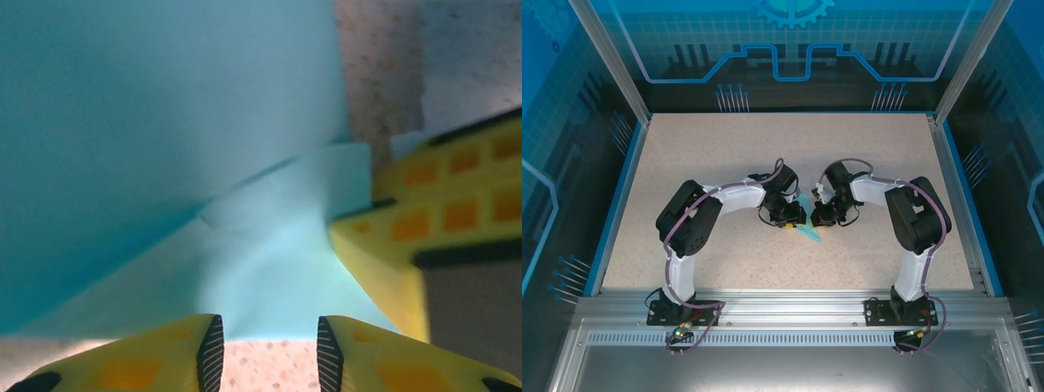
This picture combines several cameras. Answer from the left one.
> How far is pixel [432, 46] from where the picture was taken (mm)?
113 millimeters, roughly.
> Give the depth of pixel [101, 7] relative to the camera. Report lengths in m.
Estimated at 0.07 meters.
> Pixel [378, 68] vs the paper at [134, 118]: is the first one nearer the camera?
nope
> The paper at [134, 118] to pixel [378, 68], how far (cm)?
~7 centimeters
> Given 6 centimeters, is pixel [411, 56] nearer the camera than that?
nope
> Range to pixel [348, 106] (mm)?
It's 106 millimeters away.
